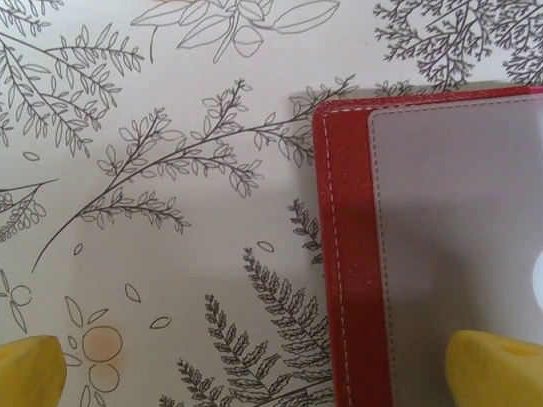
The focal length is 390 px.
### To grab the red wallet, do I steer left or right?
right

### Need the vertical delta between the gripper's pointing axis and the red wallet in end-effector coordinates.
0.042 m up

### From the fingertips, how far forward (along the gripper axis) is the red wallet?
about 0.035 m

